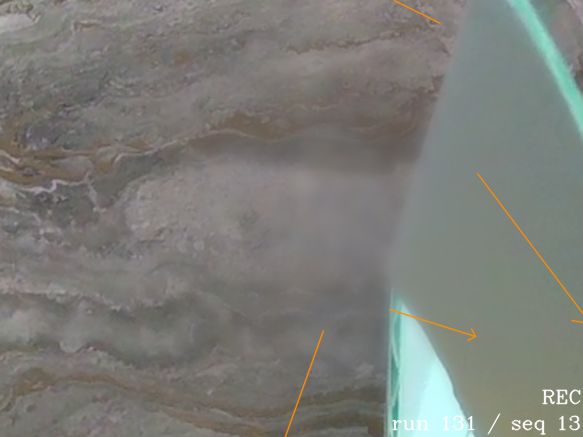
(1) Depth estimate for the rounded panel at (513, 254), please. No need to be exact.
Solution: About 6 cm
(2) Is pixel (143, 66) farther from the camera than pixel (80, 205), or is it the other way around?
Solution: Pixel (143, 66)
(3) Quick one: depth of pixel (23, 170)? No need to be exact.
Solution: About 24 cm
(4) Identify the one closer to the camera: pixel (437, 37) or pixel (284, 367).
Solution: Pixel (284, 367)
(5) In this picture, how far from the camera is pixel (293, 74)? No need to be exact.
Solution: About 29 cm
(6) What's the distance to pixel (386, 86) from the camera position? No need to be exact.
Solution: About 30 cm
